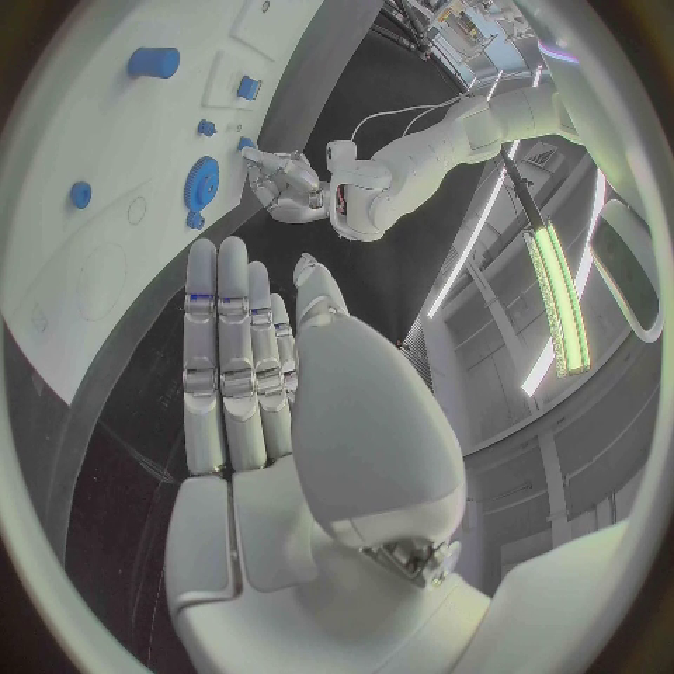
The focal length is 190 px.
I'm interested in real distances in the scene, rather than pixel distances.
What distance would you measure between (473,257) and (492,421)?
6.640ft

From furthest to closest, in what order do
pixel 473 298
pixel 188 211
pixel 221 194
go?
pixel 473 298 → pixel 221 194 → pixel 188 211

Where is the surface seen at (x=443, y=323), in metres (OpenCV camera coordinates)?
(1.741, -0.155, 2.617)

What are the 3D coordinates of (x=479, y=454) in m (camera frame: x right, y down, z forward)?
(1.305, 0.825, 1.228)

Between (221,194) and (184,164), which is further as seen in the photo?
(221,194)

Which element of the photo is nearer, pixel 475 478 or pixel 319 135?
pixel 319 135

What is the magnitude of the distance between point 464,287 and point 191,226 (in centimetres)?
328.5

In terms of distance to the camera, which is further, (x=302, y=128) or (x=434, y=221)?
(x=434, y=221)

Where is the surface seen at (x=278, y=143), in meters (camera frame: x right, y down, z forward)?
(-0.124, -0.374, 0.360)

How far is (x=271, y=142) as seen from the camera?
322mm

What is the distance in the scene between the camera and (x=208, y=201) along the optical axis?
204 millimetres

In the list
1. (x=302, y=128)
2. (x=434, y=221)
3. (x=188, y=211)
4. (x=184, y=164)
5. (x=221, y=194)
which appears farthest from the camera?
(x=434, y=221)

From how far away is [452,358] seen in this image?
2.185m

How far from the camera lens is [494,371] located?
71.92 inches

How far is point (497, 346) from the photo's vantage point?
1914 millimetres

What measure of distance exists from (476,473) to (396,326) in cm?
136.7

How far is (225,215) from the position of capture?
12.59 inches

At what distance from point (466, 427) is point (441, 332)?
3.741 feet

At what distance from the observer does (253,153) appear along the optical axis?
21.9 centimetres

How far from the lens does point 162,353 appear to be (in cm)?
53.6

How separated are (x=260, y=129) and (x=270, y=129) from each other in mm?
44

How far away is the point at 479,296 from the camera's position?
2331 millimetres

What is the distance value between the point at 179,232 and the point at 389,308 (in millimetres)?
1123
